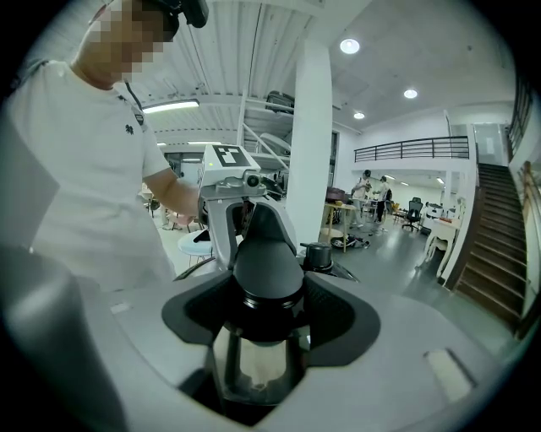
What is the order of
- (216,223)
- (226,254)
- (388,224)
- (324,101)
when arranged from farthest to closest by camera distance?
(388,224) > (324,101) > (216,223) > (226,254)

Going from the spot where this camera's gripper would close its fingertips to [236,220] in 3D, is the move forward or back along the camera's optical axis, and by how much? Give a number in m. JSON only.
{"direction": "forward", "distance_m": 0.092}

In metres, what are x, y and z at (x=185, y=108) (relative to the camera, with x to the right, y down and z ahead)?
(-2.014, -2.441, 2.204)

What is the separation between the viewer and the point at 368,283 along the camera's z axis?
45.83 inches

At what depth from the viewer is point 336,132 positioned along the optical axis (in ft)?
19.086

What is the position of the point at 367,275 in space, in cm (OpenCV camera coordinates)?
(123.4, 82.4, 130.4)

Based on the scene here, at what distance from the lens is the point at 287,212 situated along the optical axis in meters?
1.091

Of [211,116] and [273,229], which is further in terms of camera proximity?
[211,116]

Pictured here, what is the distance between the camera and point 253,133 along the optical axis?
97.2cm

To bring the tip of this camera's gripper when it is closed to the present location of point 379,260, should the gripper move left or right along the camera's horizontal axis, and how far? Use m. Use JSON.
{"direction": "right", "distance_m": 1.732}

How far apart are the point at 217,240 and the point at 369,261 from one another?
2281 millimetres

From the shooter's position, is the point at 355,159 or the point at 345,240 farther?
the point at 355,159

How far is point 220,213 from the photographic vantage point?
0.483ft

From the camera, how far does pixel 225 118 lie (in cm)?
292.4

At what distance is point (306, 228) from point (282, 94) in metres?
1.245

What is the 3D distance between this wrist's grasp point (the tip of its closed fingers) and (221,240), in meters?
0.051

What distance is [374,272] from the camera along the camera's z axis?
1336 mm

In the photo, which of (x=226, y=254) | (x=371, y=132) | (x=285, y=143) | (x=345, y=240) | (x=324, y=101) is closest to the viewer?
(x=226, y=254)

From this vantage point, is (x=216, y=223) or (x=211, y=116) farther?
(x=211, y=116)

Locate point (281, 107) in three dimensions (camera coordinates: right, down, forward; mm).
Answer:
(101, -928, 959)

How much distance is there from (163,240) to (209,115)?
3.187 meters

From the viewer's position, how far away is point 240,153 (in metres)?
0.206

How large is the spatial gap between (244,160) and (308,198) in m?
0.834

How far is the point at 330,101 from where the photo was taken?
0.791 meters

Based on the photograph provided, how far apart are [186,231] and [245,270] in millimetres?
3243

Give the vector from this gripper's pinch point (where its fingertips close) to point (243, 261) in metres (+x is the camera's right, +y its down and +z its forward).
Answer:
(-0.018, -0.008, 0.003)

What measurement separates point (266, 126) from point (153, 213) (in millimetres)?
4651
